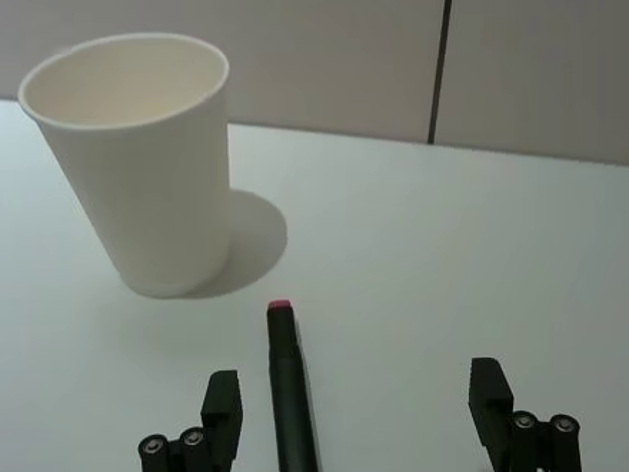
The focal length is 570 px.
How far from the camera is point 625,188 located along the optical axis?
0.368m

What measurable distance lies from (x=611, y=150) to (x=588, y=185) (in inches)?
1.82

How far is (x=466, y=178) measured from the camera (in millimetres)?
391

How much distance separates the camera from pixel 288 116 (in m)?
0.436

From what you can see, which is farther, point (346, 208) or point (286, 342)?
point (346, 208)

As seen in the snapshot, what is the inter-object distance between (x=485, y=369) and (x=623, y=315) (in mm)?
192

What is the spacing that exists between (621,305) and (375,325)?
0.467 feet

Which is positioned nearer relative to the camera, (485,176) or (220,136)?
(220,136)

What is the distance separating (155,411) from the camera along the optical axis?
283mm

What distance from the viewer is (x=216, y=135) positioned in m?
0.274

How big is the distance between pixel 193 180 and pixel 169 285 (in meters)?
0.074

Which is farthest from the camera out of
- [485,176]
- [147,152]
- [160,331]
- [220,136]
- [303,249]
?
[485,176]

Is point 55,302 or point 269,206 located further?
point 269,206

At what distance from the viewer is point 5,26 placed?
1.407 ft

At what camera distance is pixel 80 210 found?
1.254 feet

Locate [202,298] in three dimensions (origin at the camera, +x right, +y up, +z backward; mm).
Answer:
(-64, -36, -331)

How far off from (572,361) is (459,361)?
61 millimetres

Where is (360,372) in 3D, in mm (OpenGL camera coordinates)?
(24, -70, -292)

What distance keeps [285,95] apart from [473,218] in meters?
0.169

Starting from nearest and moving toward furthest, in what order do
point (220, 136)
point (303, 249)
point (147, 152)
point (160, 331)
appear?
point (147, 152) → point (220, 136) → point (160, 331) → point (303, 249)

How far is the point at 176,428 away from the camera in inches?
10.86

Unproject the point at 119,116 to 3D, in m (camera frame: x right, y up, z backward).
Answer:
(-0.105, 0.065, -0.306)

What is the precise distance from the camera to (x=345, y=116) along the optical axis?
424 mm
